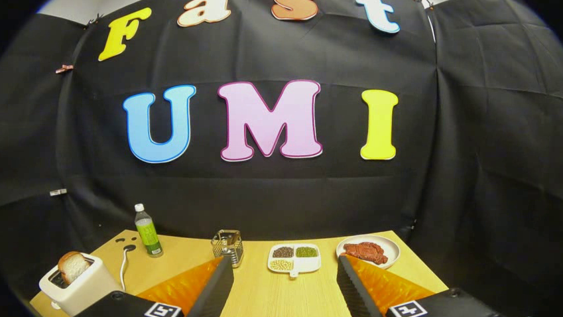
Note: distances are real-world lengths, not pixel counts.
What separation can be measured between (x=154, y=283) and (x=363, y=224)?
805 mm

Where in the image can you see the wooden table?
[278, 309]

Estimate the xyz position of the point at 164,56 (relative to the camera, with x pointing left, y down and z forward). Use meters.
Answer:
(0.478, -0.487, 0.702)

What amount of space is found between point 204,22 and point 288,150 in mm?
710

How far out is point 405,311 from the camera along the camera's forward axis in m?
0.055

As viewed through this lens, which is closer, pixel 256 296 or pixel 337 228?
pixel 256 296

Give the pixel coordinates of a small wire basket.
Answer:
(229,245)

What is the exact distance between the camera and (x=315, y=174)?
780 millimetres

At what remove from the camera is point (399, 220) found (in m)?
0.845

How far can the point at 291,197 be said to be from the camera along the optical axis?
786mm

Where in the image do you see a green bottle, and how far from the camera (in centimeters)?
(148,231), 57.4 centimeters

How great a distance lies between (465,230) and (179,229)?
1256mm

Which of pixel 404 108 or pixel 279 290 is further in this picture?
pixel 404 108

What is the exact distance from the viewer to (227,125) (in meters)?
0.747

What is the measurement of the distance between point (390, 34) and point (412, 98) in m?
0.351

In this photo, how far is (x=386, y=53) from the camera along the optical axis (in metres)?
0.736

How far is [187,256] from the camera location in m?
0.622

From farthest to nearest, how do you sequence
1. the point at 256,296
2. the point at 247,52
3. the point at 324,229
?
the point at 324,229 → the point at 247,52 → the point at 256,296

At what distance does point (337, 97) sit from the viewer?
0.751m

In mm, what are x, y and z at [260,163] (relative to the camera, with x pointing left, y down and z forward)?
(75, 20, 768)
